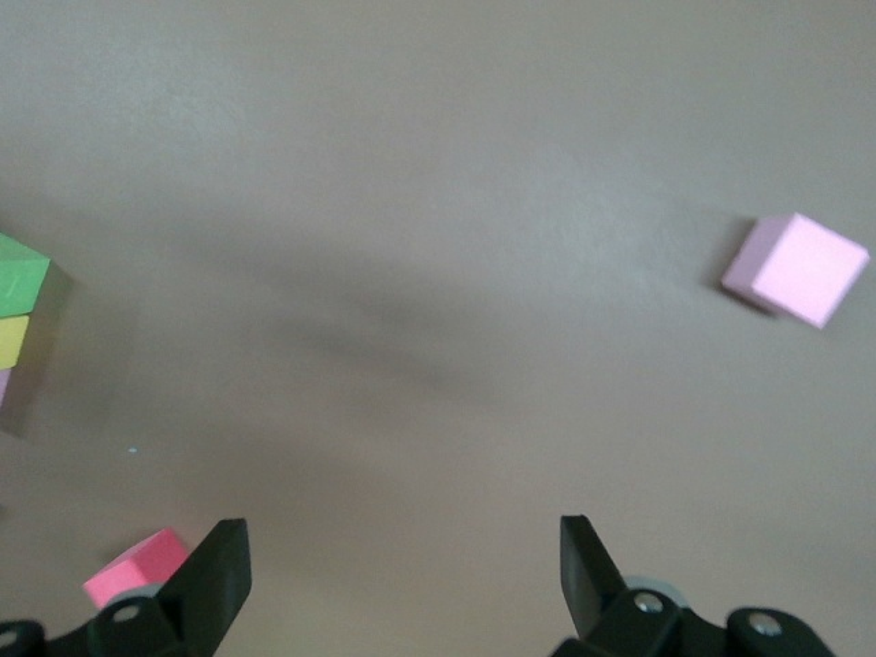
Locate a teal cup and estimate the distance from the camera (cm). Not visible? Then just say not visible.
not visible
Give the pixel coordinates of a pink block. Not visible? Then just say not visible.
(795,267)
